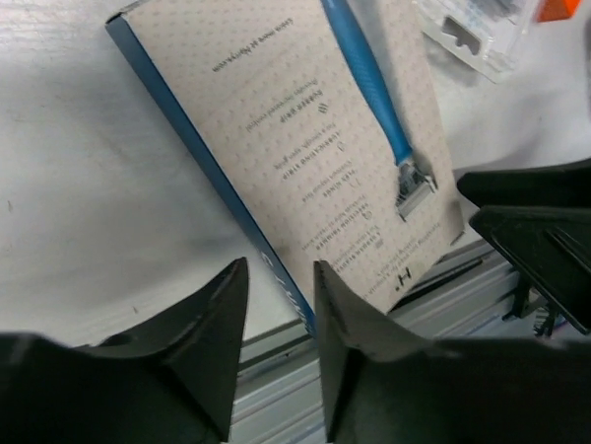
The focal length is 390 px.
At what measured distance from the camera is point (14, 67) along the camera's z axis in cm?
12.6

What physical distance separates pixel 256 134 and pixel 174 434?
0.344 feet

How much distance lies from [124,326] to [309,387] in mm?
141

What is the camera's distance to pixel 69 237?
151 millimetres

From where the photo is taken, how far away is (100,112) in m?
0.143

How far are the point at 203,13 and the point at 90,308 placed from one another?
0.411 ft

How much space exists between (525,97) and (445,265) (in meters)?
0.144

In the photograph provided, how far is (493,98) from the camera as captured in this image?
0.900 ft

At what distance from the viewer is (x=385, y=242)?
0.203 m

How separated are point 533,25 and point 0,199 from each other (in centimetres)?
28.1

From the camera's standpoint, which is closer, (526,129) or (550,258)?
(550,258)

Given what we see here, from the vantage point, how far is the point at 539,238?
19.8cm

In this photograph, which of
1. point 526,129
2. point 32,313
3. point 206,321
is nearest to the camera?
point 206,321

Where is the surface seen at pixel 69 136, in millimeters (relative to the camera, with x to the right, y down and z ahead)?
(-83, -31, 140)

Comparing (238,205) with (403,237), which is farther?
(403,237)

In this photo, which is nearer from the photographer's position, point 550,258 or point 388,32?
point 388,32

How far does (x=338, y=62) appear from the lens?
154mm

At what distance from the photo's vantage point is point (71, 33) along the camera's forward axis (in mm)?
131

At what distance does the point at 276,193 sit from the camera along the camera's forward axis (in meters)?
0.157

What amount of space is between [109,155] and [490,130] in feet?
0.847

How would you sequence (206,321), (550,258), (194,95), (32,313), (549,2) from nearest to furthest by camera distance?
(206,321) < (194,95) < (32,313) < (550,258) < (549,2)

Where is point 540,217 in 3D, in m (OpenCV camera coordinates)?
(0.123, -0.002, 0.193)

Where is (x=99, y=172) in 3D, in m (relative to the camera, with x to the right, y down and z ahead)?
(-0.076, -0.019, 0.149)
